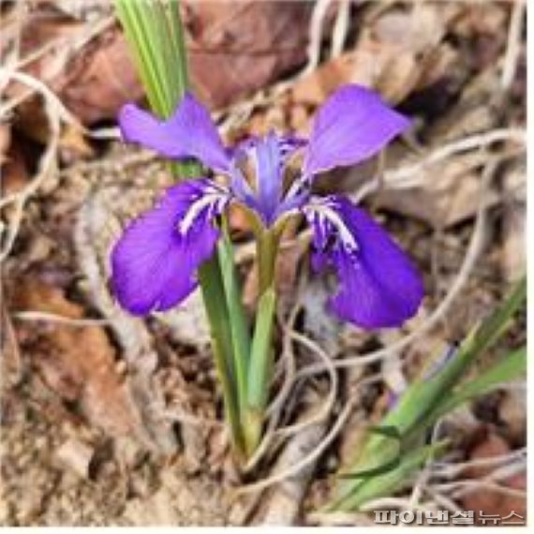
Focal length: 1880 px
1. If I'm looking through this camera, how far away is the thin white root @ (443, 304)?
~30.2cm
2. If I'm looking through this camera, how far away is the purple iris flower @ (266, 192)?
~25.5cm
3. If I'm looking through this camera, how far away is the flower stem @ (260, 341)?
~26.4cm
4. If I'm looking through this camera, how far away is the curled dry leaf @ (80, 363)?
~28.9cm
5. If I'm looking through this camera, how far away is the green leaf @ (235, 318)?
~26.7cm
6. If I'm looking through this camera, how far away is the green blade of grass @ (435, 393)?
~27.1cm
